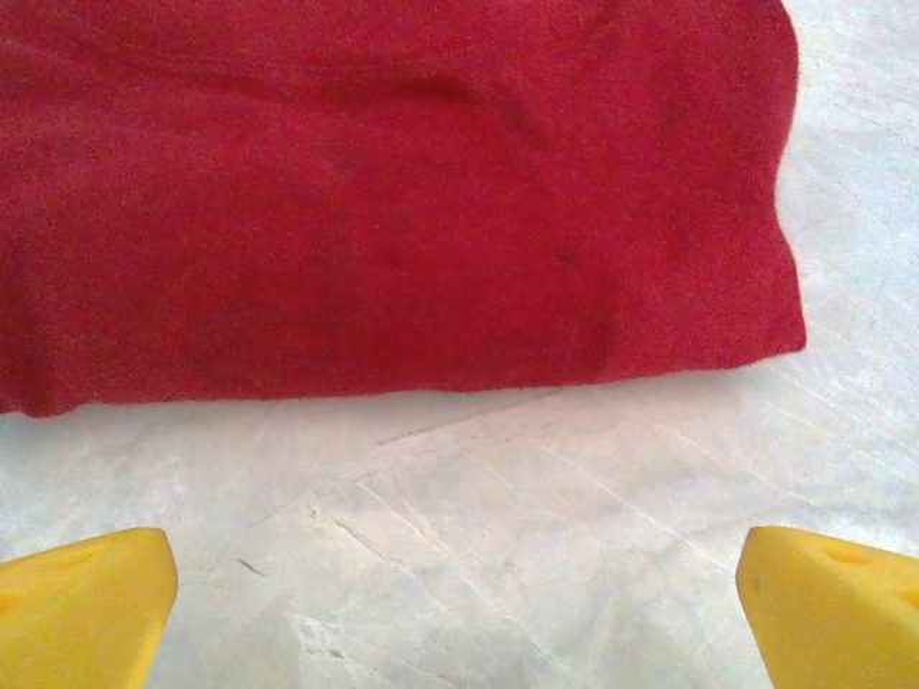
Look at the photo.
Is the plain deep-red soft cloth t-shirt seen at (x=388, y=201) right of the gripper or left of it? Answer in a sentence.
To reach the plain deep-red soft cloth t-shirt seen at (x=388, y=201), the hand has to go left.
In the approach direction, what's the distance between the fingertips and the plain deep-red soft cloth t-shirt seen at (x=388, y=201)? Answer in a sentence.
The forward distance from the fingertips along the approach axis to the plain deep-red soft cloth t-shirt seen at (x=388, y=201) is 55 millimeters.
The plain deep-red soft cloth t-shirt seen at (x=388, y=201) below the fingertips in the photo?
No.
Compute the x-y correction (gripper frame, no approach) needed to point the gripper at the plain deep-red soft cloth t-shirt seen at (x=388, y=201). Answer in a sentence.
The sideways and vertical offset from the gripper's axis to the plain deep-red soft cloth t-shirt seen at (x=388, y=201) is 14 millimeters left and 47 millimeters up.
